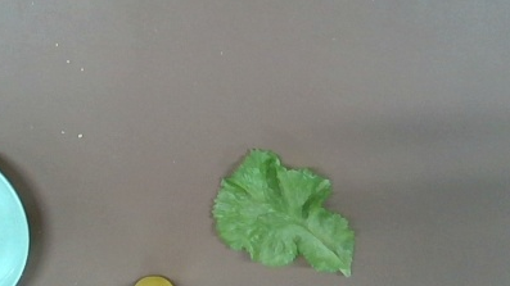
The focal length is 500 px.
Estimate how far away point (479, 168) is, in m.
0.527
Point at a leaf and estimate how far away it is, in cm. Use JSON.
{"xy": [271, 217], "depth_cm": 52.3}
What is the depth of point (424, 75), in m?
0.510
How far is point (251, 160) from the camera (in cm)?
51.7
